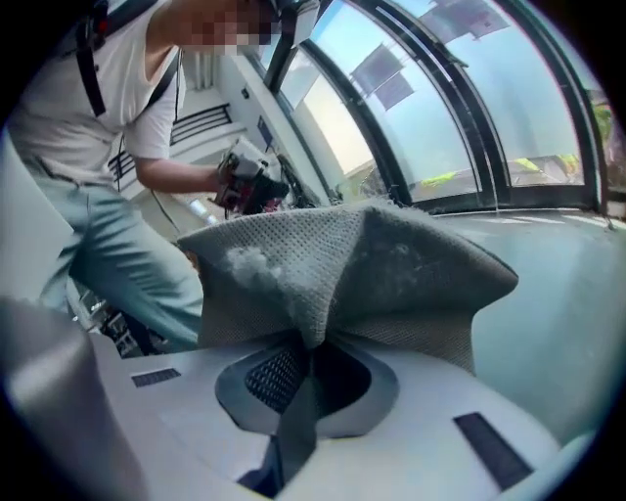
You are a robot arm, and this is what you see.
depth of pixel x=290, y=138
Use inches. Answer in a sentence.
The z-distance from the camera to pixel x=290, y=138 is 73.6 inches.
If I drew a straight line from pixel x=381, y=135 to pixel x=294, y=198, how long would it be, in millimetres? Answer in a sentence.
From pixel x=381, y=135 to pixel x=294, y=198 it is 1186 millimetres.
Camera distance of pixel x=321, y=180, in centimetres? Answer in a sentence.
In this image, the depth of pixel x=321, y=180 is roughly 209.5 centimetres.
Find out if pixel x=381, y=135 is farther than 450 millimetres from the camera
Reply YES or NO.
YES
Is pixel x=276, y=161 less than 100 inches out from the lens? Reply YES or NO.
YES
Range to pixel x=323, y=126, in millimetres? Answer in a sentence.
From the lens, pixel x=323, y=126 is about 1584 millimetres away.
